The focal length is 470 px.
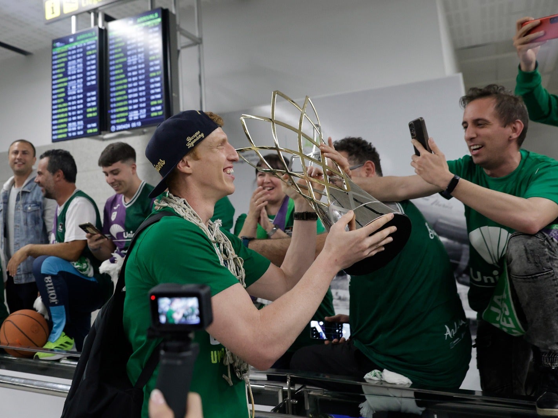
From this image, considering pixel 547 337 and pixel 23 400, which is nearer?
pixel 547 337

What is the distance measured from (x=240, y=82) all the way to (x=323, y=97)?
97 centimetres

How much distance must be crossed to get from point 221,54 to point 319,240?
2.89 meters

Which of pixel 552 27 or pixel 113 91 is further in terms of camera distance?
pixel 113 91

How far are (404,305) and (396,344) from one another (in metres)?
0.15

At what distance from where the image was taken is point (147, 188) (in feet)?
10.8

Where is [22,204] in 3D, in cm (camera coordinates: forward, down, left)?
(363, -3, 198)

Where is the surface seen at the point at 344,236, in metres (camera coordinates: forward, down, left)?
(1.09, 0.06, -0.16)

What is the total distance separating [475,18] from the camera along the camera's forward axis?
430 centimetres

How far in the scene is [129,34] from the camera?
13.0ft

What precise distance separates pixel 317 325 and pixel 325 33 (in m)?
2.63

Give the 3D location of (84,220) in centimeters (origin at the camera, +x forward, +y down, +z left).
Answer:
(313, 7, 129)

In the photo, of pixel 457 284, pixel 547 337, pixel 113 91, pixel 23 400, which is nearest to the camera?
pixel 547 337

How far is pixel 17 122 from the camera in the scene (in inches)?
212

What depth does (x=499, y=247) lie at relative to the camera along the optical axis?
179 centimetres

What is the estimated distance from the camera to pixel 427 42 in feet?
11.5

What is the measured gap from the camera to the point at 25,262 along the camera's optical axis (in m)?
3.39

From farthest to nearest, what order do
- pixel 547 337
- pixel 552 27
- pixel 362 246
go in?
pixel 552 27 > pixel 547 337 > pixel 362 246

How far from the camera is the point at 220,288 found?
1027mm

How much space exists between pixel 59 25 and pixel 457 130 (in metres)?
4.05

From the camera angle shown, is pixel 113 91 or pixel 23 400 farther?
pixel 113 91

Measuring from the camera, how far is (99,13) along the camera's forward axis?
4.27 m

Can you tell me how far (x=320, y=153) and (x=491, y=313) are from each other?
2.89ft
